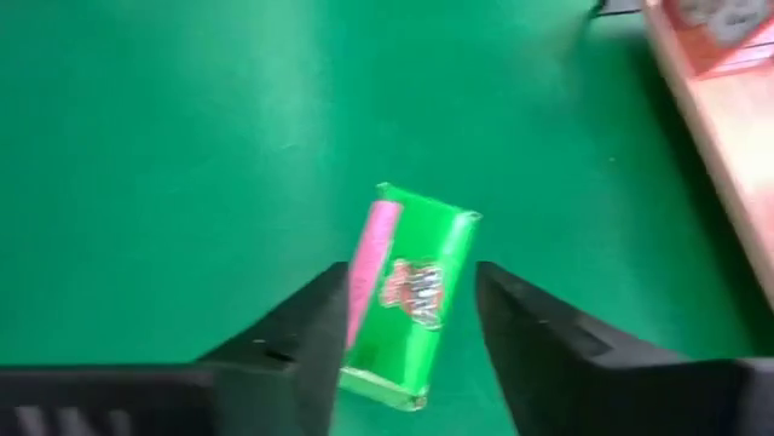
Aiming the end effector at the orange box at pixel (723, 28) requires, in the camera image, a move up.
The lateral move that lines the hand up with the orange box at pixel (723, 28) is 20.2 centimeters right.
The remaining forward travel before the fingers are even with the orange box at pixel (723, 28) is 17.5 centimeters.
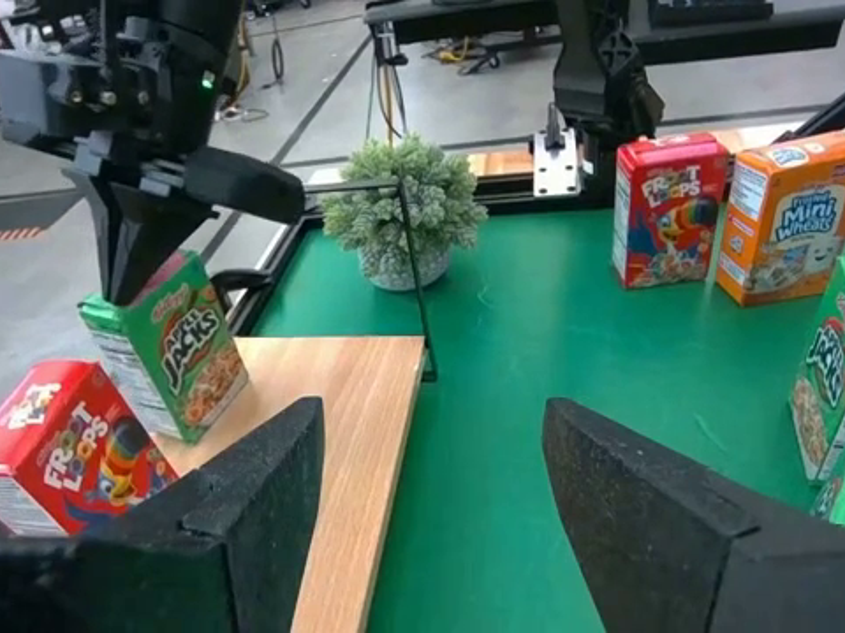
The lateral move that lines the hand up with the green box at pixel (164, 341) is 15.2 centimeters left.
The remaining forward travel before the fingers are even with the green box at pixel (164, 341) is 24.4 centimeters.
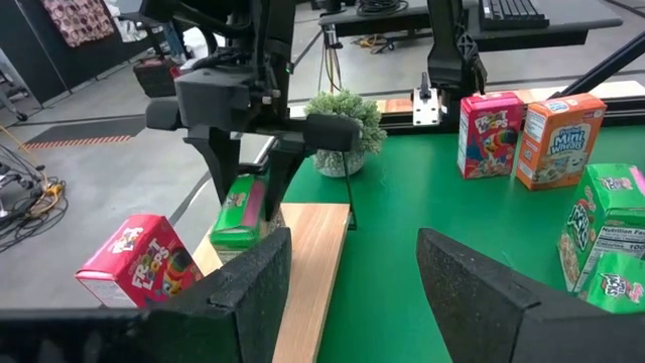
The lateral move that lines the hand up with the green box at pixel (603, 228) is 23.1 centimeters right.
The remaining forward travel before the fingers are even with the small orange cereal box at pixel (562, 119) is 31.4 centimeters.
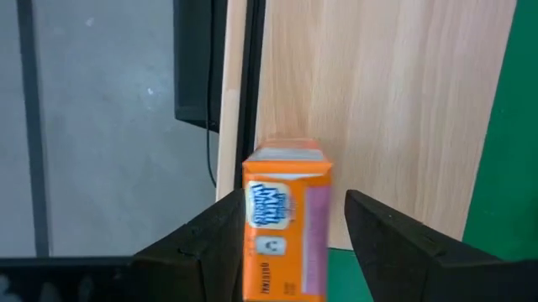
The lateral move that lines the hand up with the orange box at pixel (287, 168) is 0.3 centimeters left.
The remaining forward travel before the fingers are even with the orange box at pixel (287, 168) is 1.6 centimeters.
